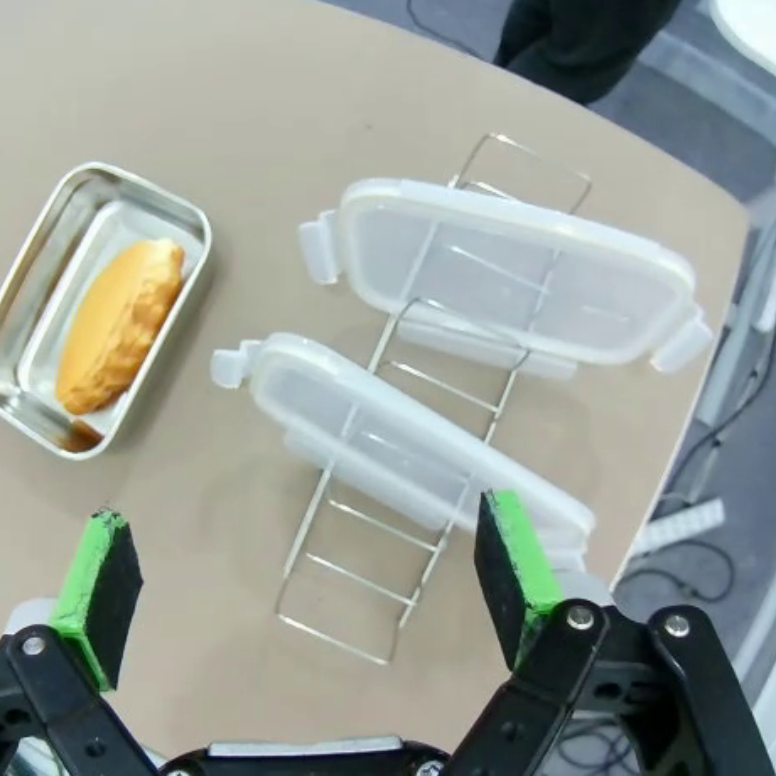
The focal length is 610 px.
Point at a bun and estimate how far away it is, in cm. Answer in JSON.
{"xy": [122, 324], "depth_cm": 40.0}
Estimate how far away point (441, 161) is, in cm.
44.1
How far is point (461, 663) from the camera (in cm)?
38.4
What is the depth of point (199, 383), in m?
0.44
